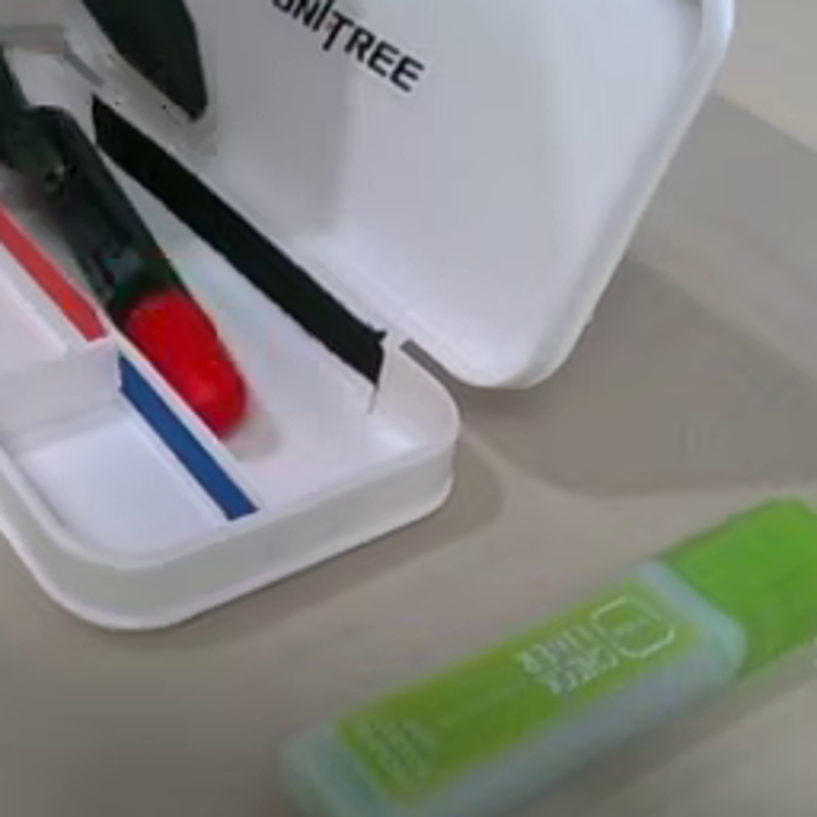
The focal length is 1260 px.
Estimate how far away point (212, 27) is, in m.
0.322
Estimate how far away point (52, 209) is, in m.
0.287
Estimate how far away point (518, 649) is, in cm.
20.0
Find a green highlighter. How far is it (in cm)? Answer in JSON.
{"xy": [406, 773], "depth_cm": 18.1}
